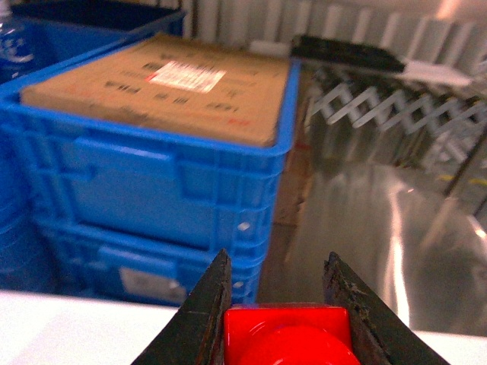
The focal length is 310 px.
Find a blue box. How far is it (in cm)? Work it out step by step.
Location: (200, 194)
Edges: (27, 168), (284, 160)
Size in the image = sqrt((284 - 27)**2 + (168 - 160)**2) = 257 px
True size ~ 29.3 cm
Distance from the camera = focal length * true size / size in the image = 310 * 29.3 / 257 = 35.3 cm
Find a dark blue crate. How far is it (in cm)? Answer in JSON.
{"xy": [103, 261], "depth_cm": 40.2}
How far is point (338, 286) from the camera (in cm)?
8.1
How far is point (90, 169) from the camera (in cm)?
33.7
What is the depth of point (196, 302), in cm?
7.3
